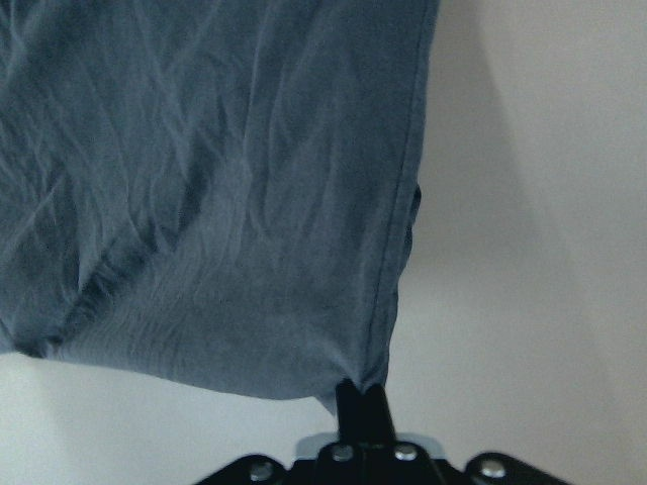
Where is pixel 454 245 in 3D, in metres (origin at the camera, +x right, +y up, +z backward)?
(0.065, -0.002, -0.234)

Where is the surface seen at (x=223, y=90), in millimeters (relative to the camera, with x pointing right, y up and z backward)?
(-51, 77, -239)

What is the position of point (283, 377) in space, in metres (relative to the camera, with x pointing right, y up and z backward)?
(-0.017, -0.057, -0.195)

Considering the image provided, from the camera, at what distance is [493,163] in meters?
0.23

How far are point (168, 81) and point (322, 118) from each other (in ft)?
0.31

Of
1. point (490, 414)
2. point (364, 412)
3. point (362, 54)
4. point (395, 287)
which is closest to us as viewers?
point (364, 412)

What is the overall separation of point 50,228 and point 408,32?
0.758 ft

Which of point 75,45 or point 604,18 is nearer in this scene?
point 604,18

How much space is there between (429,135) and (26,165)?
0.24 m

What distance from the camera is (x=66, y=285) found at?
27.9 cm

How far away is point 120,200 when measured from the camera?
265 millimetres

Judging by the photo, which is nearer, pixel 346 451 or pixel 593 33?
pixel 346 451

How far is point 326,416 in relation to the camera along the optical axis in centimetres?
25.2

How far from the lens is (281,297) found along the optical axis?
0.21 metres

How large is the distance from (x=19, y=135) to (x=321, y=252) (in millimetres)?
208

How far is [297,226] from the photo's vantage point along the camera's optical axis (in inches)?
8.47

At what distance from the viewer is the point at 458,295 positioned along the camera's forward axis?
23.4 cm

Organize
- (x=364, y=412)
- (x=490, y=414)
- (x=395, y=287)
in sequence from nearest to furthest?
(x=364, y=412), (x=395, y=287), (x=490, y=414)

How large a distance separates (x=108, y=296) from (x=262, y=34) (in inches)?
6.67

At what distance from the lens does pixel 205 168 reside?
0.25m

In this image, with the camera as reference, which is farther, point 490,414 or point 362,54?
point 490,414

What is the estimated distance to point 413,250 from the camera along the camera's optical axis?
24.1 cm

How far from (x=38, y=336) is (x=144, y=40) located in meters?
0.19
